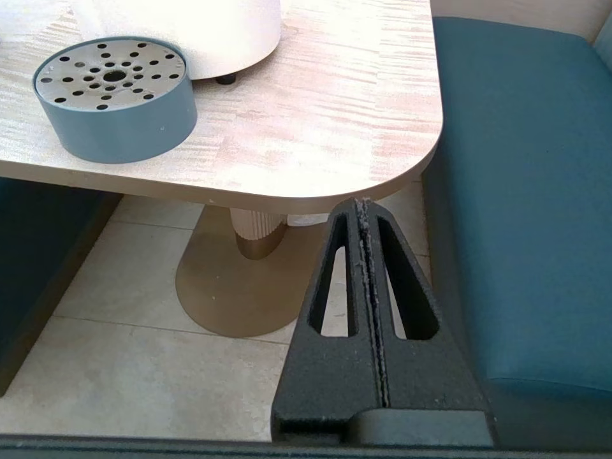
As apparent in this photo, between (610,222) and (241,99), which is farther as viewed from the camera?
(610,222)

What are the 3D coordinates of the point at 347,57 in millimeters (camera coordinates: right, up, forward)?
(46, 190, 449)

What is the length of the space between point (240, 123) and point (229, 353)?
2.252 feet

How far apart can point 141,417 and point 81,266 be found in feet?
1.50

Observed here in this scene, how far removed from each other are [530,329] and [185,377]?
69.9cm

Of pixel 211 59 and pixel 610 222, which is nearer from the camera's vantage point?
pixel 211 59

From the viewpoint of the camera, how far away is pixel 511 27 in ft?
3.96

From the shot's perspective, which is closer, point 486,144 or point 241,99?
point 241,99

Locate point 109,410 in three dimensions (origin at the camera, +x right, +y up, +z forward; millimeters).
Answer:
(-413, -382, 863)

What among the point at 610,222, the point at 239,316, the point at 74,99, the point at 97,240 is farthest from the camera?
the point at 97,240

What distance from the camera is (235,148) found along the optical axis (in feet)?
1.14

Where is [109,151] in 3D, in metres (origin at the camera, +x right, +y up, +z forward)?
(-0.154, 0.061, 0.325)

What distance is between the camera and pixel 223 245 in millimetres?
1133

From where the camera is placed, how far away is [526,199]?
0.74m

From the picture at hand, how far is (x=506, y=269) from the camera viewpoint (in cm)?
63.8

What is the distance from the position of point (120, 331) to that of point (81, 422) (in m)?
0.20

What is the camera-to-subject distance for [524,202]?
0.73 meters

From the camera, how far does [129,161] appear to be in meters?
0.34

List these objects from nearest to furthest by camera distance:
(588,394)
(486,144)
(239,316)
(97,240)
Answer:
(588,394), (486,144), (239,316), (97,240)

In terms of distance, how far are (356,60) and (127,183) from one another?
0.27 m

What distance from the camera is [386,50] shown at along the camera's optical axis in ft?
1.50

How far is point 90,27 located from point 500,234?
0.65 meters

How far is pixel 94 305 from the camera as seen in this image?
1023 millimetres
